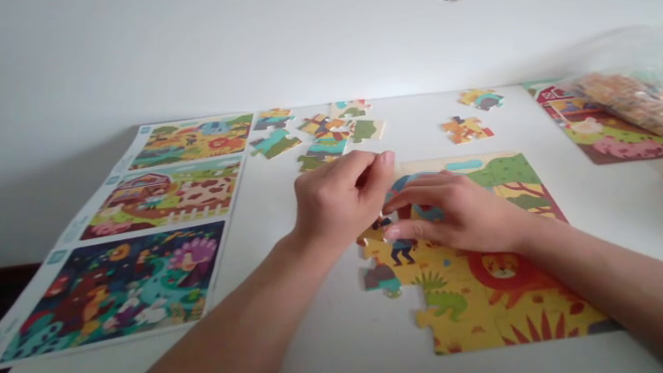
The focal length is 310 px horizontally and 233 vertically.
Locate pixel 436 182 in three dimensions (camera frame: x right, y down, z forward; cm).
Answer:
(9.2, -0.2, 27.3)

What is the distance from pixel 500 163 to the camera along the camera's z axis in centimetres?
35.4

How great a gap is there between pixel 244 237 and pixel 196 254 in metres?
0.047

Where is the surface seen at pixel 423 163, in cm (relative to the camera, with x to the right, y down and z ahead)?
(11.4, -3.5, 38.5)

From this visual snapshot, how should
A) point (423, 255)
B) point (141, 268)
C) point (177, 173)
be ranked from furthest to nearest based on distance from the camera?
1. point (177, 173)
2. point (141, 268)
3. point (423, 255)

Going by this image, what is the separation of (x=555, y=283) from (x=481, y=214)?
106mm

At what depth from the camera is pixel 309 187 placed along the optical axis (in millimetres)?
253

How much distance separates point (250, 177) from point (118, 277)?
0.161 metres

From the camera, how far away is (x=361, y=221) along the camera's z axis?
0.275 m

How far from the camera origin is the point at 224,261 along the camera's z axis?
37.3 centimetres

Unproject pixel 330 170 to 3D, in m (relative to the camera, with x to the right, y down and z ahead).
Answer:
(0.000, -0.017, 0.250)

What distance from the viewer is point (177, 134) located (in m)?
0.531

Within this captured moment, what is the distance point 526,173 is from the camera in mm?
336

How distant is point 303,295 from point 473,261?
0.485 feet

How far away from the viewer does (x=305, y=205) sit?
0.267m

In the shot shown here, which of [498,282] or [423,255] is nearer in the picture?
[498,282]

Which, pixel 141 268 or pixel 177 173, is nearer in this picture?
pixel 141 268

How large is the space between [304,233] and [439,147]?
0.222 m

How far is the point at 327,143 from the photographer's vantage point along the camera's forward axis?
44.5cm

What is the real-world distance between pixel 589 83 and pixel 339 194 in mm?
419

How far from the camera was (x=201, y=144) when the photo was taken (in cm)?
50.5

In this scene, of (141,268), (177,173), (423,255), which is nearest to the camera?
(423,255)

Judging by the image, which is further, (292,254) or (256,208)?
(256,208)
